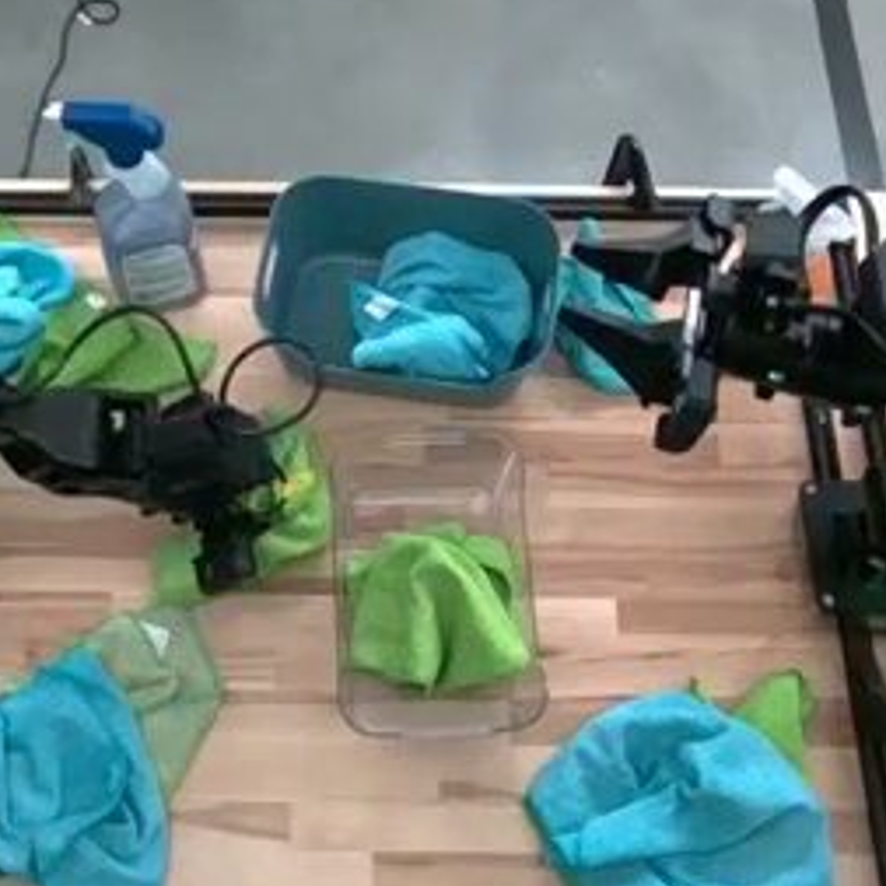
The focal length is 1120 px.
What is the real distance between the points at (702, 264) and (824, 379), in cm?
10.7
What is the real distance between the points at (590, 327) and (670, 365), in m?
0.056
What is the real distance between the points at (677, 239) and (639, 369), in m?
0.090
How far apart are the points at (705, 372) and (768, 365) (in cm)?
6.9
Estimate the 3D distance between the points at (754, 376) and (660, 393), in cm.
6.6
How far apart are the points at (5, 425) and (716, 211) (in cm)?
50.0
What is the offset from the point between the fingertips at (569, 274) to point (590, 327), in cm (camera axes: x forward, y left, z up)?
-2.3, -0.8, -3.4
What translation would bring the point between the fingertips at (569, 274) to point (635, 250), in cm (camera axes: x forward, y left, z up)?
0.9, -4.4, 1.6
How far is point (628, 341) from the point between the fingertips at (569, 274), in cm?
6.0
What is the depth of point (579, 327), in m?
0.684
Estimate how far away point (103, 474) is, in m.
0.839
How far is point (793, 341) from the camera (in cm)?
66.1
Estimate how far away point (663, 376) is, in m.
0.656
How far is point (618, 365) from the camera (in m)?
0.687
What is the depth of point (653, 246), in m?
0.709
